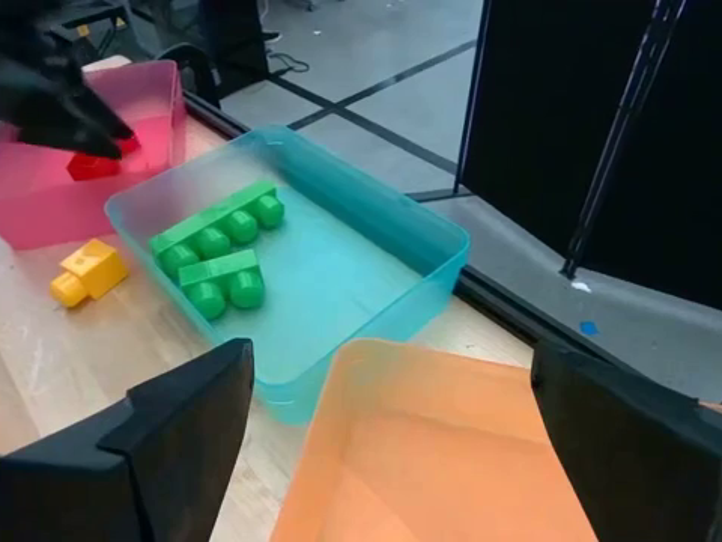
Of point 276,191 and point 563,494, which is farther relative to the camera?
point 276,191

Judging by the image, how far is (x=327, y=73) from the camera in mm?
2657

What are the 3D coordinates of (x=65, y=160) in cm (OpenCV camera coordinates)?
(-35.0, -13.1, 56.6)

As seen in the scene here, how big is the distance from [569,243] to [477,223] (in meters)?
0.329

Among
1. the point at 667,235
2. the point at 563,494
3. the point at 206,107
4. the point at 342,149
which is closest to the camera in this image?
the point at 563,494

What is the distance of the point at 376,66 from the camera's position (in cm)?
268.7

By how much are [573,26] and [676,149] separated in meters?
0.396

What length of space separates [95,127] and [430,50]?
9.082 ft

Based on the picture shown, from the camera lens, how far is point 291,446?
319 millimetres

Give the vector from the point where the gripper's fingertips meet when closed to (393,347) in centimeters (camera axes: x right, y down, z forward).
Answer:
(1.1, 2.7, 18.4)

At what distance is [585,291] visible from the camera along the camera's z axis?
1499 mm

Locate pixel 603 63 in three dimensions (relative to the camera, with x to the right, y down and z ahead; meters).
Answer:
(0.596, -0.508, 1.198)

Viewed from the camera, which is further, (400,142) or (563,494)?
(400,142)

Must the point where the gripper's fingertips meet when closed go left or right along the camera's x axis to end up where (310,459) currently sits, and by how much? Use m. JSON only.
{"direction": "left", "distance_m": 0.036}

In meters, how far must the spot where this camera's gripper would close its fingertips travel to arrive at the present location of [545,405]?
0.032

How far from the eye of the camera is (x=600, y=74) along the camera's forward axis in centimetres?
121.5

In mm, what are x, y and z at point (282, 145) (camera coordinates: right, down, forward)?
(-79, -126, 486)

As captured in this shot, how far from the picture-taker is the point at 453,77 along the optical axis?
2.554m

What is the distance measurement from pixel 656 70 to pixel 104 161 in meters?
1.165

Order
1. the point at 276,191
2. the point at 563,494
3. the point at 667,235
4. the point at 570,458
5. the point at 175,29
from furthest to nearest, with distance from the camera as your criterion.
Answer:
1. the point at 175,29
2. the point at 667,235
3. the point at 276,191
4. the point at 563,494
5. the point at 570,458

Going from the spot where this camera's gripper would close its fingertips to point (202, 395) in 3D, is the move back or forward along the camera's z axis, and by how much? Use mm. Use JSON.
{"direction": "back", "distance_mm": 32}

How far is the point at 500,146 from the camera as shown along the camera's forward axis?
160.5 cm

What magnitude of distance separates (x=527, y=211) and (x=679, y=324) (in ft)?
1.812

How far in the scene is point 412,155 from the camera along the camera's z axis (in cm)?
205.3

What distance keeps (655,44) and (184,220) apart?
44.48 inches

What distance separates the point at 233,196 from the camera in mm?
456

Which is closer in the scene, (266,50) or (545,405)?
(545,405)
